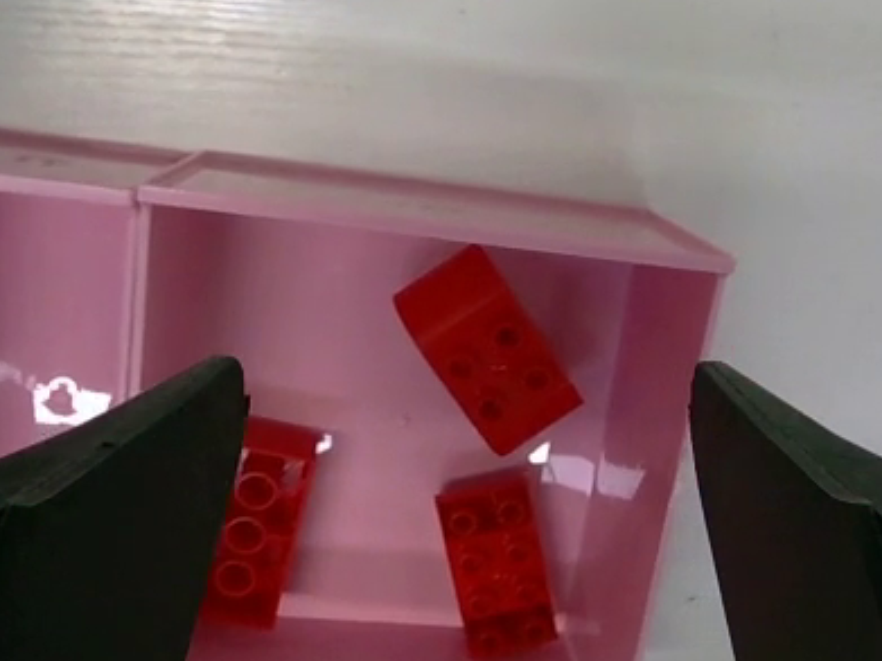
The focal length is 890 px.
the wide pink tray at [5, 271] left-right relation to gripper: Left.
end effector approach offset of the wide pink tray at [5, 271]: 3.7 in.
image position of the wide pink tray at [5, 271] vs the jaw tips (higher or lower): Higher.
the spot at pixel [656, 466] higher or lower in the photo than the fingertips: Lower.
